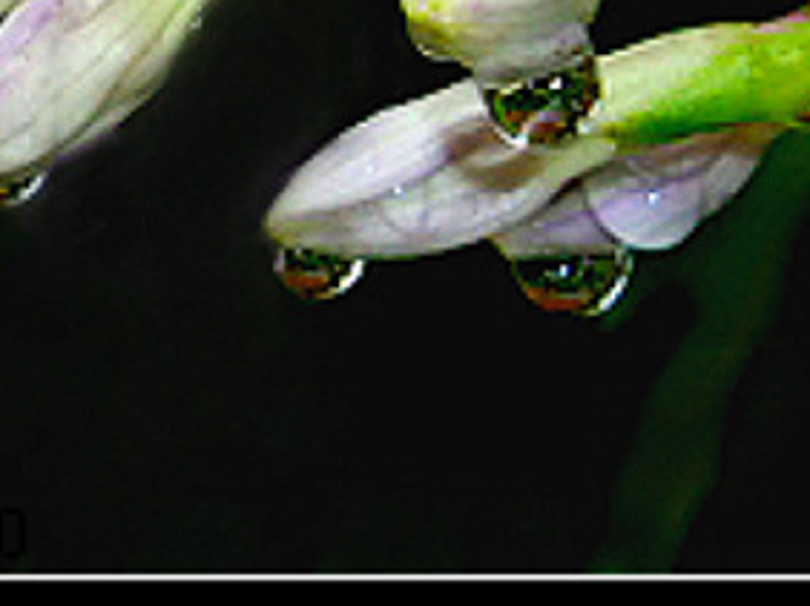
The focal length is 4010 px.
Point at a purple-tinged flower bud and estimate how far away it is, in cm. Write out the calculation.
Pixel: (420, 182)
Opposite edges: (268, 211), (613, 145)
Span in the image = sqrt((613 - 268)^2 + (211 - 145)^2) = 351 px
Physical span: about 1.8 cm
Depth = focal length * physical span / span in the image = 4010 * 1.8 / 351 = 20.6 cm
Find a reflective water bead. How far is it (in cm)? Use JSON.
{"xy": [575, 282], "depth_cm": 20.8}
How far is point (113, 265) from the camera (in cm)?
26.7
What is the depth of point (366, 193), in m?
0.205
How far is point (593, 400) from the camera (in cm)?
26.1
